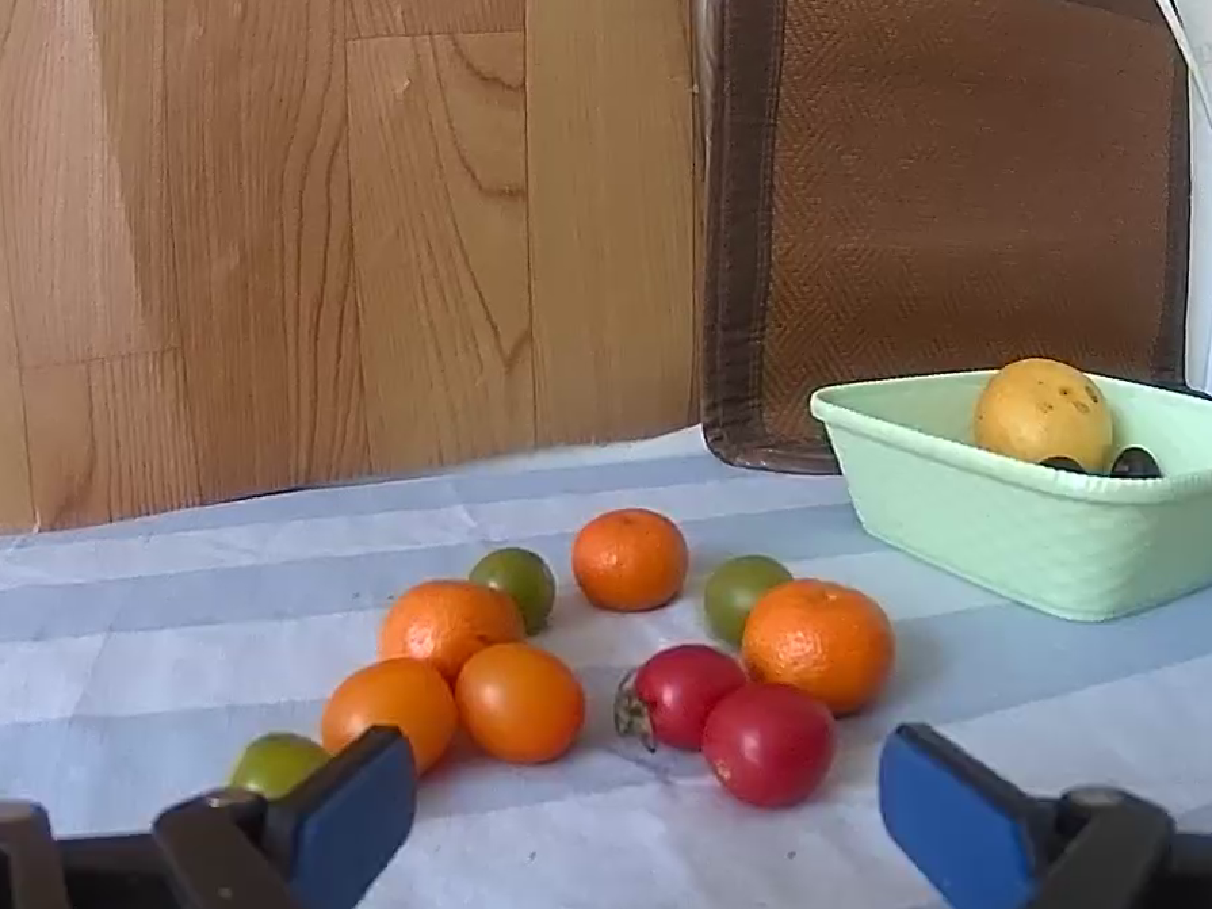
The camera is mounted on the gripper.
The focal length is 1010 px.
If a sheet were pulled sideways across the picture so it covered the red tomato located at (768, 741) before the yellow fruit located at (1039, 412), which side would it come from, left or right? Answer: Left
If I nudge the yellow fruit located at (1039, 412) away from the red tomato located at (768, 741), which way does it travel in the photo, left or right? Answer: Right
When painting this scene from back to front, would the red tomato located at (768, 741) be painted before the yellow fruit located at (1039, 412)? Answer: No
If a ripple spread out evenly in all directions from the camera, which object would it pass second, the yellow fruit located at (1039, 412) or the red tomato located at (768, 741)? Answer: The yellow fruit
